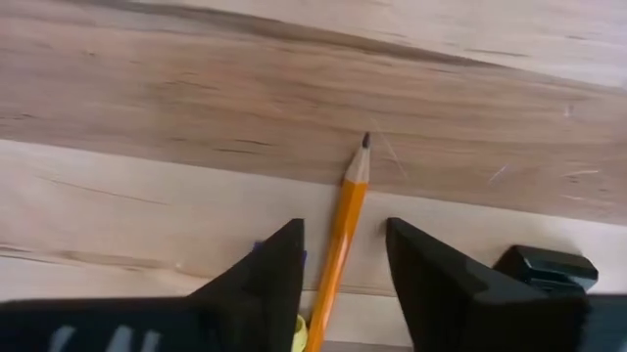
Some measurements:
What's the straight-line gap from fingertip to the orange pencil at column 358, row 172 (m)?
0.022 m

